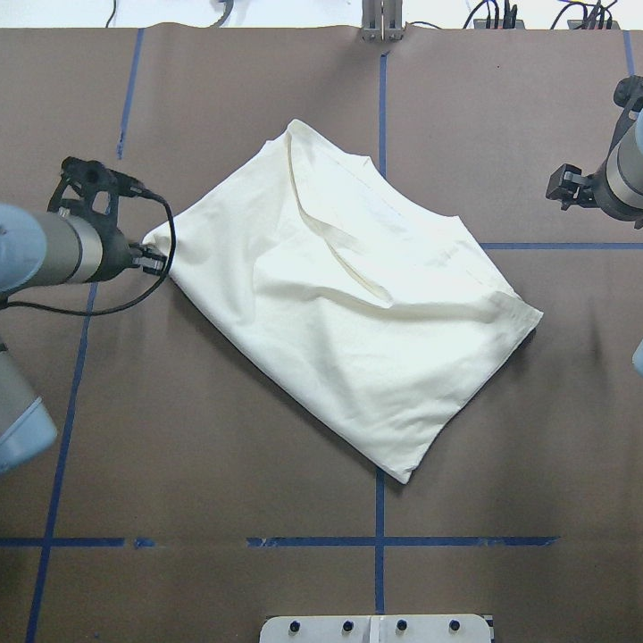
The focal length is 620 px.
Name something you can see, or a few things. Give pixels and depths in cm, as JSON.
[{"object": "aluminium frame post", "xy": [381, 20], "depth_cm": 99.0}]
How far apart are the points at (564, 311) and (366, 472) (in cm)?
34.8
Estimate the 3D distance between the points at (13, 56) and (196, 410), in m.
0.689
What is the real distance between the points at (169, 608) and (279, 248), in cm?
47.5
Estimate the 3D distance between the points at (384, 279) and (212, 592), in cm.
44.3
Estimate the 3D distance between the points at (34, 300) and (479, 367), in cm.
61.5
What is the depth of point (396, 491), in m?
0.778
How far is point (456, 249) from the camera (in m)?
0.890
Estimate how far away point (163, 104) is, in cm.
97.7
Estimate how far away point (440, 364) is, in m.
0.806
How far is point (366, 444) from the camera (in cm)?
77.7
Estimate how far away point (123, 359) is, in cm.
82.9
